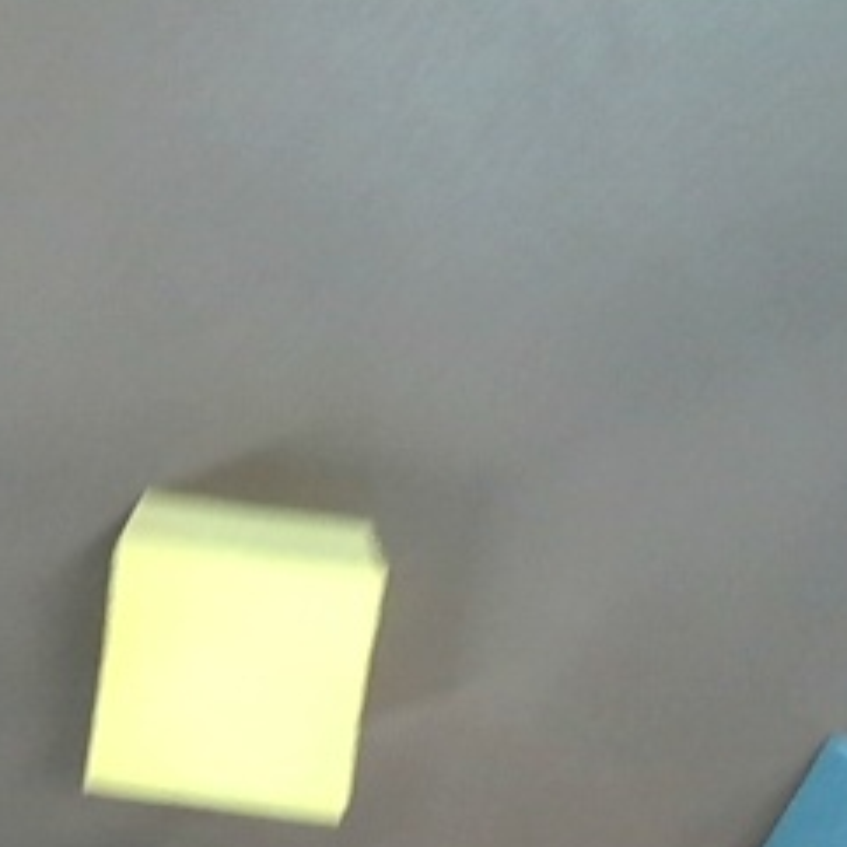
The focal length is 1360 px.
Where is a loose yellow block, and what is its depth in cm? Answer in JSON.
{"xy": [232, 656], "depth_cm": 31.5}
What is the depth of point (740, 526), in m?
0.369
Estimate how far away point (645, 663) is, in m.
0.377
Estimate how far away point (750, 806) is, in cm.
38.5
